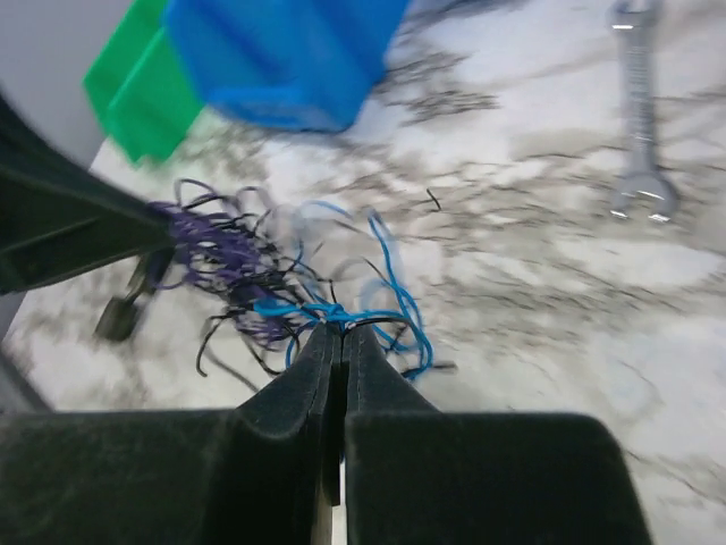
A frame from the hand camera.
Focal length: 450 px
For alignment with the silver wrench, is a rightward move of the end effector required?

yep

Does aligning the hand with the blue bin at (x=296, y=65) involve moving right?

nope

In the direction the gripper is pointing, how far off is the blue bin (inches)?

8.5 inches

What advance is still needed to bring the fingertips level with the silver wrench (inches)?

4.4 inches

